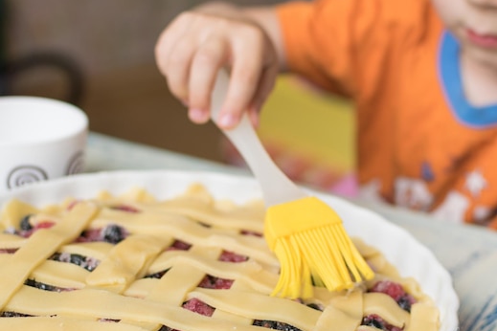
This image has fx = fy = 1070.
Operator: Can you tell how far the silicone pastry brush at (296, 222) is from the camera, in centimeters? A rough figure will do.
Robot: It's roughly 50 cm from the lens.
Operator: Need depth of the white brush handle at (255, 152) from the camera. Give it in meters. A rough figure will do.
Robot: Roughly 0.54 m.
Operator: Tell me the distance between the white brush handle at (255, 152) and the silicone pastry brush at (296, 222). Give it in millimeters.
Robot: 52 mm
